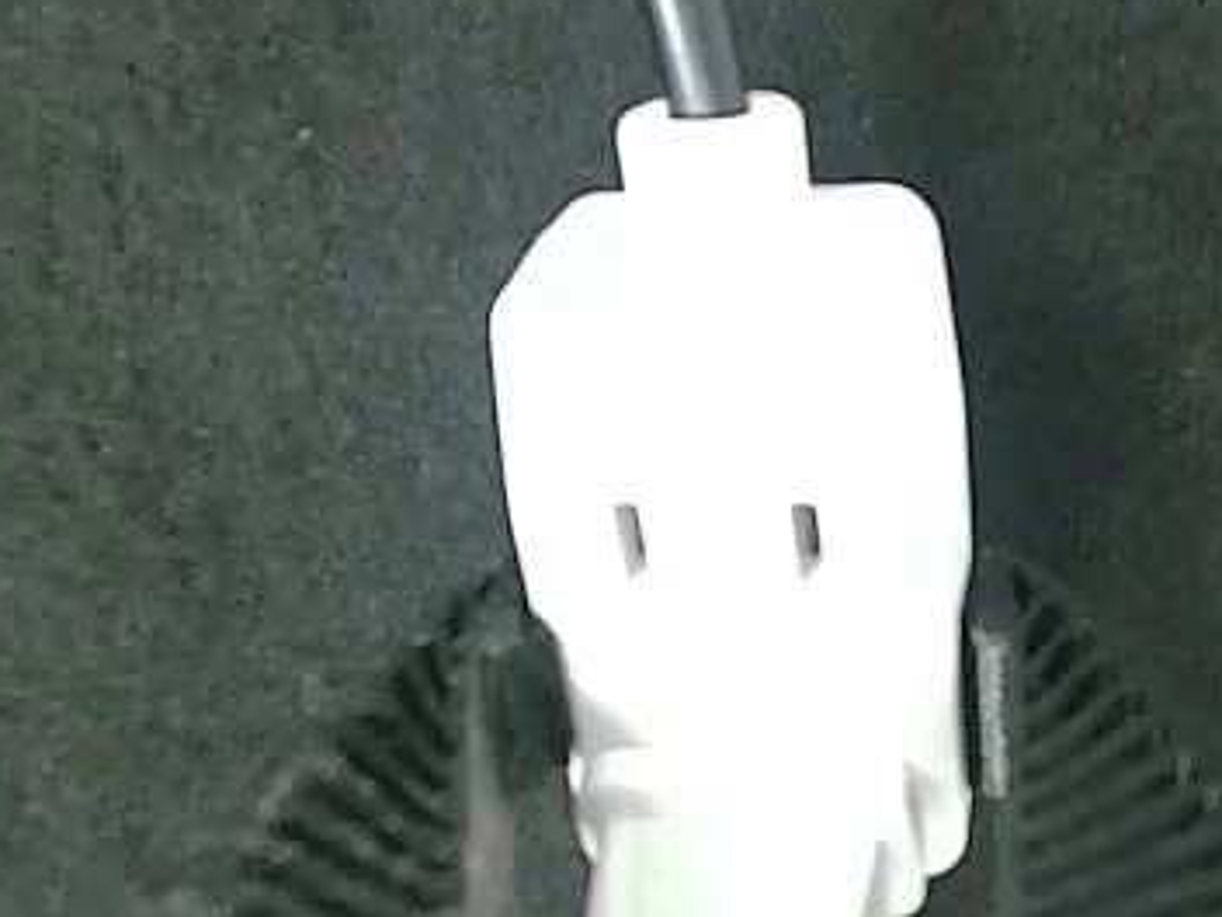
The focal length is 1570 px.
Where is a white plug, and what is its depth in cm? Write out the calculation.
Location: (727, 373)
Edge pixels: (571, 691), (958, 653)
Span in the image = sqrt((958 - 571)^2 + (691 - 653)^2) = 389 px
True span: about 2.9 cm
Distance = focal length * true span / span in the image = 1570 * 2.9 / 389 = 11.7 cm
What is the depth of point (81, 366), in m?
0.13
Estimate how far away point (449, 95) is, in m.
0.13
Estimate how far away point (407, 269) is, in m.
0.13
